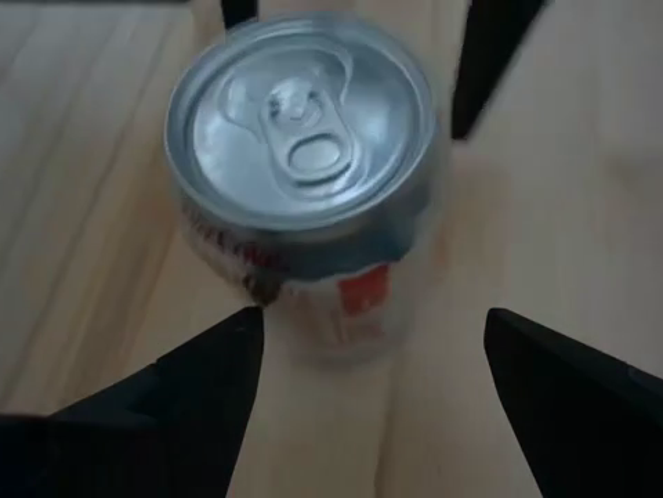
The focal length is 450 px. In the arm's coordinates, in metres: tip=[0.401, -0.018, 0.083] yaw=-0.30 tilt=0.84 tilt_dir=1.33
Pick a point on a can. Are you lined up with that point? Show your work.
Can: pixel (300, 166)
Spot straight below the gripper: (377, 394)
Offset right in the image ≈ -0.015 m
Offset up in the image ≈ 0.026 m
Image right, in the arm's axes = (cos(yaw), sin(yaw)) = (cos(-0.30), sin(-0.30)) = (0.955, -0.296)
Image up, in the arm's axes = (-sin(yaw), cos(yaw)) = (0.296, 0.955)
Move = offset right × image right + offset up × image up = -0.015 × (0.955, -0.296) + 0.026 × (0.296, 0.955) = (-0.007, 0.029) m
New position = tip + move = (0.401, -0.018) + (-0.007, 0.029) = (0.394, 0.011) m
Length of the move = √((-0.007)² + 0.029²) = 0.030 m
Lined up (within 0.02 m)? 0.030 ≥ 0.02, so no
